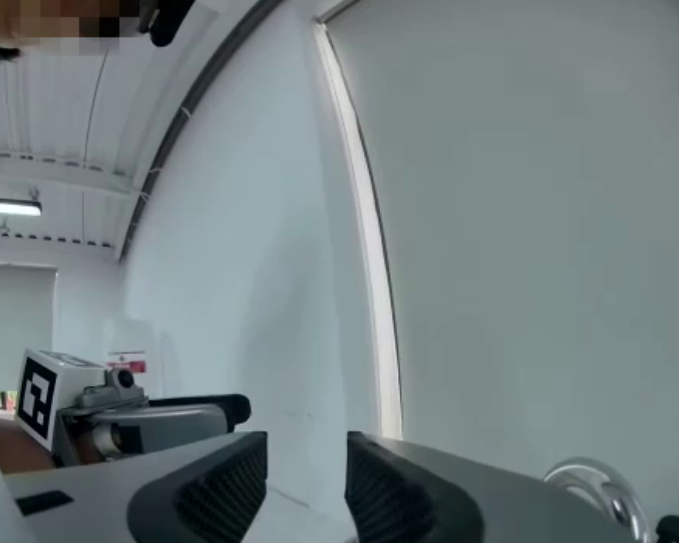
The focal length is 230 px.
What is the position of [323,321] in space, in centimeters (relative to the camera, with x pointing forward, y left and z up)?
(38.2, 2.6, -8.3)

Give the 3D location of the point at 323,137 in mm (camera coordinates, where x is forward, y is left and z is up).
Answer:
(488, 29, 292)

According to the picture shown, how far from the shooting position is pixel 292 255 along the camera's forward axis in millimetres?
453

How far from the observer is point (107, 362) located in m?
0.676

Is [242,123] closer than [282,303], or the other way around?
[282,303]

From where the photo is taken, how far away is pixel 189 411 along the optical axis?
5.39 inches

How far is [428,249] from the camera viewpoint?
478mm

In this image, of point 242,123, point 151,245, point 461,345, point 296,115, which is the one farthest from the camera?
point 151,245

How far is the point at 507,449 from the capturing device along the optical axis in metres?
0.298

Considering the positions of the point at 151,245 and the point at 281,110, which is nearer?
the point at 281,110

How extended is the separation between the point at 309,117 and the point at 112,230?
12.004 feet

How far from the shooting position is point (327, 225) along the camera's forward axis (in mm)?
412

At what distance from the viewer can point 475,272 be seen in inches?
16.52

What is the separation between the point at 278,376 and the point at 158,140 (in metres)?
1.939

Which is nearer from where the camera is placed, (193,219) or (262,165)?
(262,165)

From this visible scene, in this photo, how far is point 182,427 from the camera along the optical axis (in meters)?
0.127

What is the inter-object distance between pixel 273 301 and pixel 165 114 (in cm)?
167.2

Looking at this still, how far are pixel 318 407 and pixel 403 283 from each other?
29.7 centimetres

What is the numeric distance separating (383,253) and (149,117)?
2077 millimetres

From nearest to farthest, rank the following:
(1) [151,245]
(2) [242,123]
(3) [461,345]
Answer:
1. (3) [461,345]
2. (2) [242,123]
3. (1) [151,245]

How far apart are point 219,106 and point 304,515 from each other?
1524 mm

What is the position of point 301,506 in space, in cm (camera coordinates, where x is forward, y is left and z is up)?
(31.5, 6.0, -45.7)

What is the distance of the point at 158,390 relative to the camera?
0.826 meters
